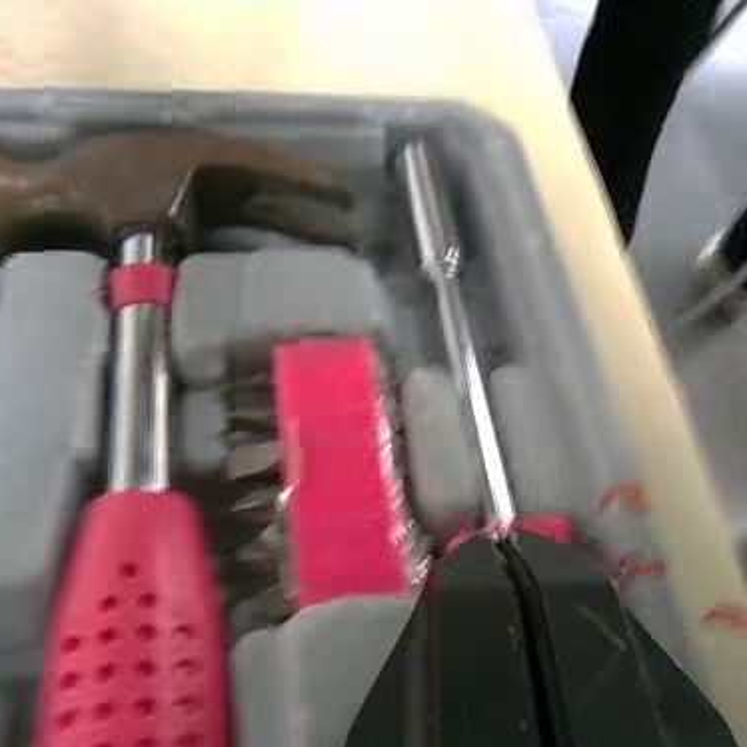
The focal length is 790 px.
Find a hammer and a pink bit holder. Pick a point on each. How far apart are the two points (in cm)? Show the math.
Hammer: pixel (130, 662), depth ~ 9.5 cm
Pink bit holder: pixel (338, 470), depth ~ 11.2 cm
Difference across the image ~ 3.3 cm
Depth difference = 11.2 - 9.5 = 1.7 cm
Total distance = sqrt(difference across the image**2 + depth difference**2) = sqrt(3.3**2 + 1.7**2) = 3.7 cm
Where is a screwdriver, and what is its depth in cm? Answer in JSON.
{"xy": [458, 340], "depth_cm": 12.9}
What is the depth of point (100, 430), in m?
0.114
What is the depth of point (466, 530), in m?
0.114
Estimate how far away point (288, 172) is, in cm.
14.1
